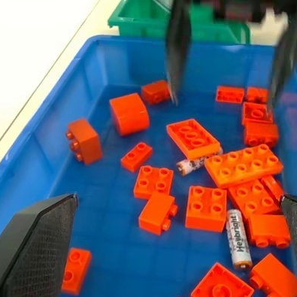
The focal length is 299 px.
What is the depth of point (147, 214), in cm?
22.8
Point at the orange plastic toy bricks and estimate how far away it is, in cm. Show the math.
Pixel: (207, 208)
Endpoints: (204, 229), (209, 188)
Size in pixels = √((209 − 204)² + (229 − 188)²) = 41 px
Actual size ≈ 3.3 cm
Depth = focal length × actual size ÷ size in pixels = 299 × 3.3 ÷ 41 = 24.1 cm
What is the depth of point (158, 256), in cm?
22.0
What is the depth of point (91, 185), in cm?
26.1
